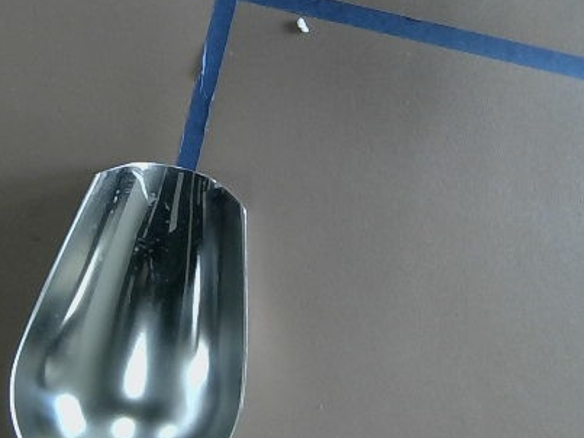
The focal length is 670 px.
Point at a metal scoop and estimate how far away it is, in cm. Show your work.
Position in the image: (126, 385)
Opposite edges: (15, 363), (244, 363)
Size in the image = 244 - 15 = 229 px
Physical size ≈ 9.9 cm
Depth = focal length * physical size / size in the image = 670 * 9.9 / 229 = 29.0 cm
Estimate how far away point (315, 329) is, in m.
0.32
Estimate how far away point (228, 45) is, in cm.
32.2
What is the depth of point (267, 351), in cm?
32.3
